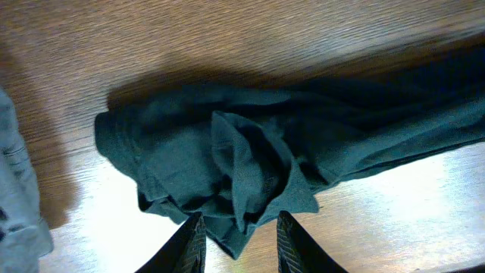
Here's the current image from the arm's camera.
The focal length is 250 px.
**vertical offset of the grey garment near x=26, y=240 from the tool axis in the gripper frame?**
77 mm down

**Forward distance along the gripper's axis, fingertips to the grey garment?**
59 mm

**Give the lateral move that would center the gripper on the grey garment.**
162 mm to the left

